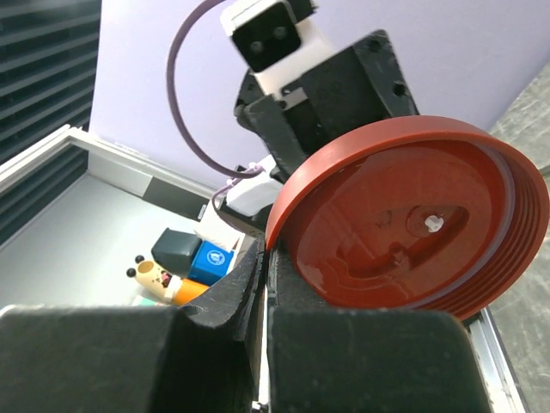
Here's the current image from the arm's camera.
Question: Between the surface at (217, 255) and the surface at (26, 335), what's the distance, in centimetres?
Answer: 345.1 centimetres

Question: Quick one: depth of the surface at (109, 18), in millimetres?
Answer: 732 millimetres

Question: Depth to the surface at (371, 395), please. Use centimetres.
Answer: 2.9 centimetres

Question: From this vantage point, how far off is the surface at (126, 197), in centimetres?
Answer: 419.5 centimetres

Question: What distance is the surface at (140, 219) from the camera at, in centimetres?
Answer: 402.7 centimetres

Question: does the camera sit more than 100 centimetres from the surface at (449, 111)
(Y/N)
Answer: N

